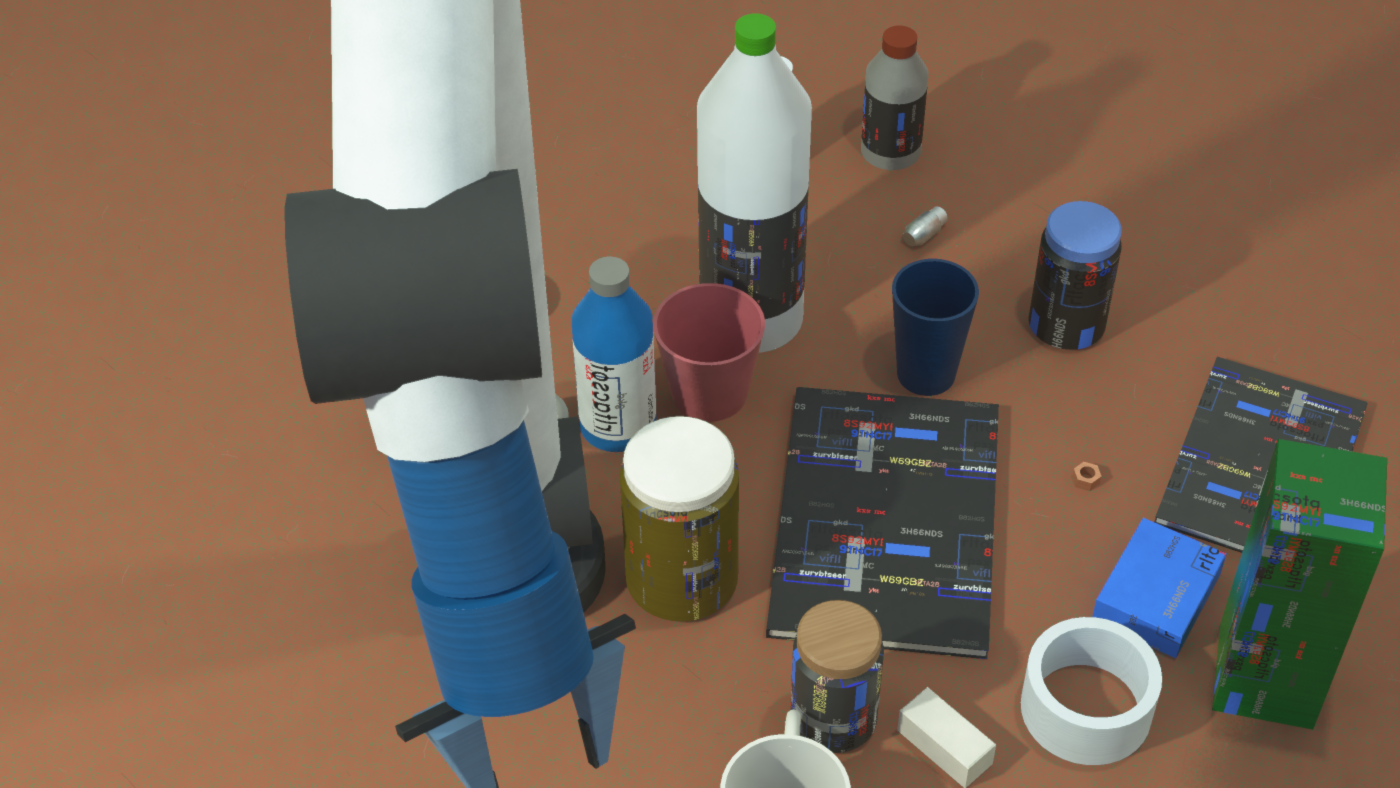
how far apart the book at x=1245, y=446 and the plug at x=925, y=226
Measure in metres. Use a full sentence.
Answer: Between the book at x=1245, y=446 and the plug at x=925, y=226, the distance is 0.34 m.
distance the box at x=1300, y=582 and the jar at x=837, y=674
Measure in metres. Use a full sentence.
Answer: The real-world distance between the box at x=1300, y=582 and the jar at x=837, y=674 is approximately 0.31 m.
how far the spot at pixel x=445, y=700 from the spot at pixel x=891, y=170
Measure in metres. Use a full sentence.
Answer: As the crow flies, the spot at pixel x=445, y=700 to the spot at pixel x=891, y=170 is 0.99 m.
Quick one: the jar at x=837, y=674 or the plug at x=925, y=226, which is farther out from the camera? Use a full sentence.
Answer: Of the plug at x=925, y=226 and the jar at x=837, y=674, the camera is farther from the plug.
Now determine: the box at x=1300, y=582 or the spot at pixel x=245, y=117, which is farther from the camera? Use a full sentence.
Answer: Of the box at x=1300, y=582 and the spot at pixel x=245, y=117, the more distant from the viewpoint is the spot at pixel x=245, y=117.
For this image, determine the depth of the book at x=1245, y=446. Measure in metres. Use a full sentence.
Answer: The book at x=1245, y=446 has a depth from the camera of 1.67 m.
